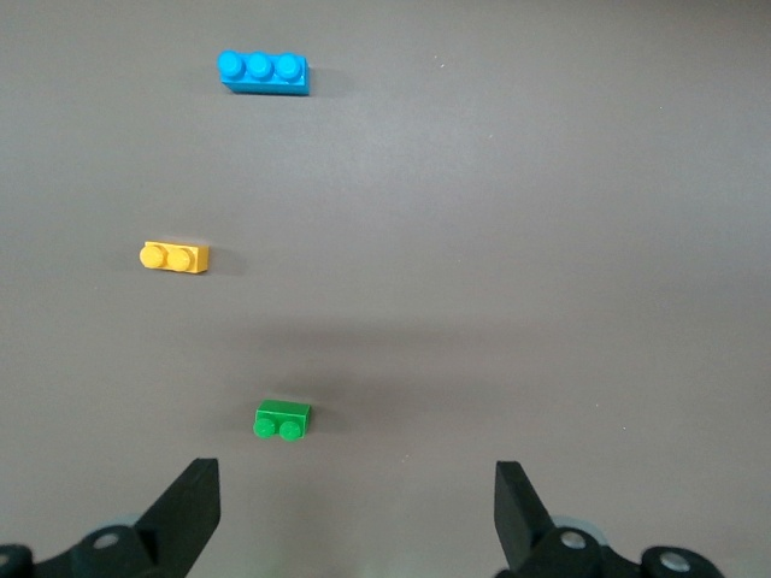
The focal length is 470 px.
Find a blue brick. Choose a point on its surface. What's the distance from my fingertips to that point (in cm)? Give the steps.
Where the fingertips would meet: pixel (359, 470), depth ≈ 16.4 cm
Blue brick: pixel (258, 72), depth ≈ 51.2 cm
Ahead = object depth - fingertip depth = 51.2 - 16.4 = 34.8 cm
Right of the fingertips ≈ -13.4 cm
Down from the fingertips ≈ -30.7 cm
Total distance = √(ahead² + right² + down²) = √(34.8² + (-13.4)² + (-30.7)²) = 48.3 cm
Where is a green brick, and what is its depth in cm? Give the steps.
Location: (284, 418)
Edges: (256, 417), (307, 423)
Span in pixels = √((307 - 256)² + (423 - 417)²) = 51 px
True span ≈ 6.5 cm
Depth = focal length × true span / span in pixels = 470 × 6.5 / 51 = 59.9 cm
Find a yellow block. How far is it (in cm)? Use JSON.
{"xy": [157, 255], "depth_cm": 54.1}
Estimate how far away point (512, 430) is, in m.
0.639
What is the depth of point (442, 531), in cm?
66.2
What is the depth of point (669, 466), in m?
0.655
